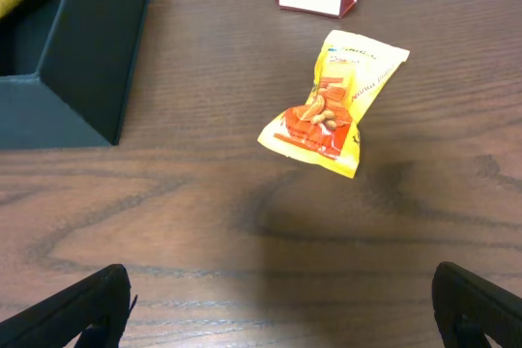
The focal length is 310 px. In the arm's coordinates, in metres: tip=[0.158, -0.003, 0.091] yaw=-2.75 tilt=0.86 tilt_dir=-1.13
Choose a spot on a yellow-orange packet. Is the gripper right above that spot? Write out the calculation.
Yellow-orange packet: at (312, 131)
Spot straight below the gripper: (285, 301)
Offset right in the image ≈ 0.019 m
Offset up in the image ≈ 0.097 m
Image right, in the arm's axes = (cos(yaw), sin(yaw)) = (cos(-2.75), sin(-2.75)) = (-0.924, -0.382)
Image up, in the arm's axes = (-sin(yaw), cos(yaw)) = (0.382, -0.924)
Move = offset right × image right + offset up × image up = 0.019 × (-0.924, -0.382) + 0.097 × (0.382, -0.924) = (0.019, -0.097) m
Goal = tip + move = (0.158, -0.003) + (0.019, -0.097) = (0.177, -0.100) m
Distance to move = √(0.019² + (-0.097)²) = 0.099 m
Lined up (within 0.02 m)? 0.099 ≥ 0.02, so no
